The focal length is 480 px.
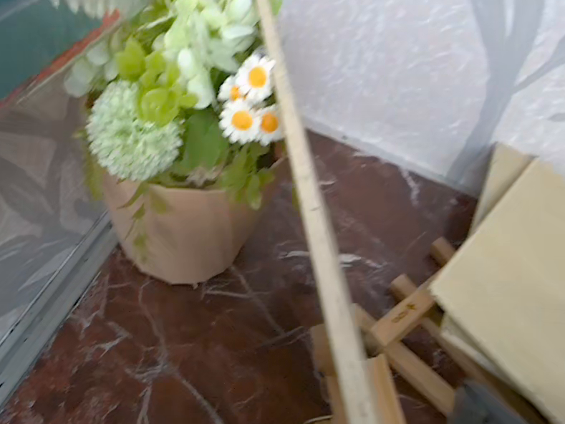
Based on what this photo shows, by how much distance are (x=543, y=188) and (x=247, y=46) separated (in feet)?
1.56

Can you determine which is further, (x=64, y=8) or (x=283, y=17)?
(x=283, y=17)

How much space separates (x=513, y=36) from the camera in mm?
568

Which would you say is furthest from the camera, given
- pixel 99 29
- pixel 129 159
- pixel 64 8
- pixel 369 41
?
pixel 369 41

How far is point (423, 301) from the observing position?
526 millimetres

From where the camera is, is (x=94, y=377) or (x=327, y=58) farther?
(x=327, y=58)

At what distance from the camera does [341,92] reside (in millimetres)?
694

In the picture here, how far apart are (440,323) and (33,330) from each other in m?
0.42

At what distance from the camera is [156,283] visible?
52.6 cm

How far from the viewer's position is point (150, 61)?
27.4cm

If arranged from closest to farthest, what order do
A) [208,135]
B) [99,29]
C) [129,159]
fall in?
[99,29]
[129,159]
[208,135]

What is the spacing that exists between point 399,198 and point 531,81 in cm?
20.3

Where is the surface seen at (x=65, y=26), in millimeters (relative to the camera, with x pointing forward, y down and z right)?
(215, -85, -107)

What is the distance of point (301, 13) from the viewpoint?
628mm

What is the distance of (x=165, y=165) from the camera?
11.91 inches

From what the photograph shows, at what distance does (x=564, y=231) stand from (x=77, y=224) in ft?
1.83

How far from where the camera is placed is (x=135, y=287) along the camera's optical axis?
1.698 ft

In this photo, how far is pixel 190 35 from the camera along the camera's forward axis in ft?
0.90

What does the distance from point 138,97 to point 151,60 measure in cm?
2.4

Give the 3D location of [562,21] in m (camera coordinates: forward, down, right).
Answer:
(0.542, -0.197, 0.299)

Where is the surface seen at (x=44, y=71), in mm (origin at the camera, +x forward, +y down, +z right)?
(220, -65, -119)

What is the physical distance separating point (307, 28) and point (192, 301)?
0.37 meters

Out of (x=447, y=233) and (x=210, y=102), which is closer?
(x=210, y=102)
